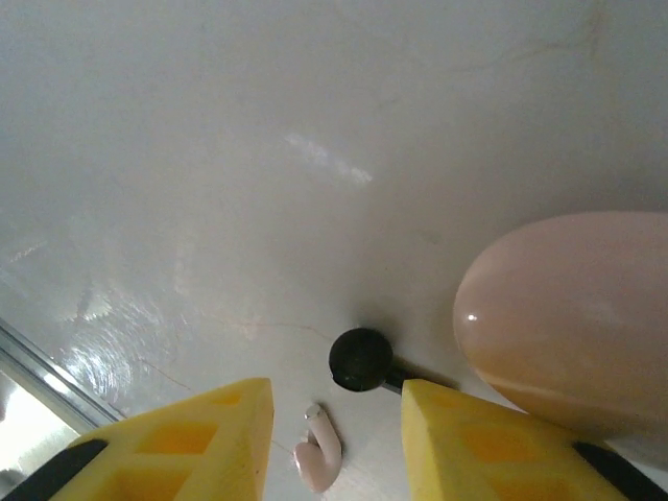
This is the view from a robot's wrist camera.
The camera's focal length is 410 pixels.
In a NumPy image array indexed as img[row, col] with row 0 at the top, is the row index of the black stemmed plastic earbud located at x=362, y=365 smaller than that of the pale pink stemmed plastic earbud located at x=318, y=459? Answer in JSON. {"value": "yes"}
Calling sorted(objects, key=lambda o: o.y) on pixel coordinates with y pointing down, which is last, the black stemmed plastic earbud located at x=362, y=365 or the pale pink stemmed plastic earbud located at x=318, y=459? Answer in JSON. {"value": "the pale pink stemmed plastic earbud"}
